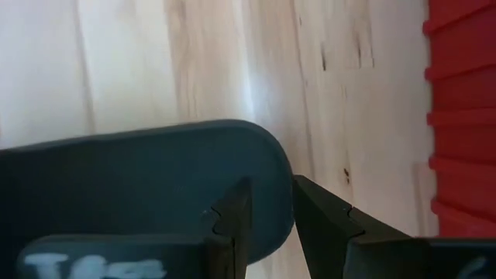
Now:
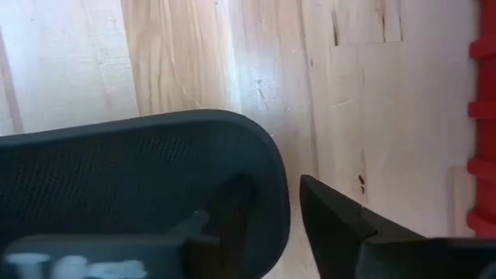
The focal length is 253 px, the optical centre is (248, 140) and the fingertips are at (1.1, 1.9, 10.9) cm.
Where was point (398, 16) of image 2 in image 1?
[370, 49]
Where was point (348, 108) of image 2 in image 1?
[335, 117]
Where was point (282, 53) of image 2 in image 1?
[284, 76]
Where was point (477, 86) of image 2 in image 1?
[432, 100]
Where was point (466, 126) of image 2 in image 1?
[426, 132]
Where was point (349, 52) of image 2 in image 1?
[334, 75]
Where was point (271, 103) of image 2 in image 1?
[276, 112]
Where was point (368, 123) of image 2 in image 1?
[350, 129]
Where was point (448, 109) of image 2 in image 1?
[411, 119]
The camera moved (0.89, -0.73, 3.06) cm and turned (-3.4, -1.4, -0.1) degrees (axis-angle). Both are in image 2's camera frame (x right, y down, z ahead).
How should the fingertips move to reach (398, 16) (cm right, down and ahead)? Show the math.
Match in image 1: (370, 49)
Lens distortion: small
With the camera's turn undone = (370, 49) rotated by (3.4, 1.4, 0.1) degrees = (381, 31)
Parallax in x = 381 - 398 = -17 px
Pixels from centre = 381 - 248 = 133 px
Depth = (focal length * move right - pixels from centre * move ahead) / parallax = (253 * 0.89 - 133 * 3.06) / (-17) = (225.17 - 406.98) / (-17) = -181.81 / (-17) = 10.7 cm
Right of the camera = (x - centre x) * depth / focal length = (398 - 248) * 10.7 / 253 = 6.3 cm
Down from the camera = (y - centre y) * depth / focal length = (16 - 140) * 10.7 / 253 = -5.2 cm
Offset = (right, down, depth) - fingertips = (6.3, -5.2, 10.7) - (1.1, 1.9, 10.9) = (5.2, -7.1, -0.2) cm
Would closing now pinch that exact spot? no
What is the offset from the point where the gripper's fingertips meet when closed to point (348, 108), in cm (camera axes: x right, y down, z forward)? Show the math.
Match in image 1: (335, 117)
Lens distortion: small
With the camera's turn undone = (335, 117) rotated by (3.4, 1.4, 0.1) degrees = (343, 102)
Parallax in y = 102 - 108 = -6 px, too small to triangulate
Estimated depth ≈ 10.4 cm
Right of the camera = (x - centre x) * depth / focal length = (348 - 248) * 10.4 / 253 = 4.1 cm
Down from the camera = (y - centre y) * depth / focal length = (108 - 140) * 10.4 / 253 = -1.3 cm
Offset = (right, down, depth) - fingertips = (4.1, -1.3, 10.4) - (1.1, 1.9, 10.9) = (3.0, -3.2, -0.5) cm
Would closing now pinch that exact spot? no
